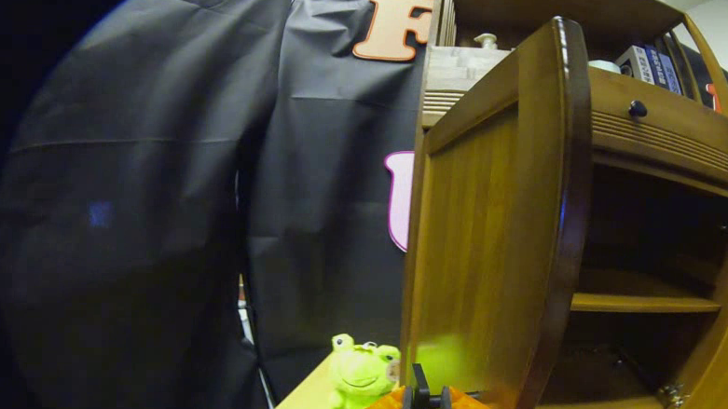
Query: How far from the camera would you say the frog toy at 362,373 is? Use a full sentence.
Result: In this image, the depth of the frog toy at 362,373 is roughly 435mm.
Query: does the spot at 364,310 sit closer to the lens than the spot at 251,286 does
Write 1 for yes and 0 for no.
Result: 0
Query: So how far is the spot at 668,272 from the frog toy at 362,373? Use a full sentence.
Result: A straight line from the spot at 668,272 to the frog toy at 362,373 would be 661mm long.
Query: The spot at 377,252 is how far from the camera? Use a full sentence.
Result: From where the picture was taken, the spot at 377,252 is about 702mm away.
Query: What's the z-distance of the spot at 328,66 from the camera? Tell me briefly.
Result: The spot at 328,66 appears at a camera distance of 698mm.
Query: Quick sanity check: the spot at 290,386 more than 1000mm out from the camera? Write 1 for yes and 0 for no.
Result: 0
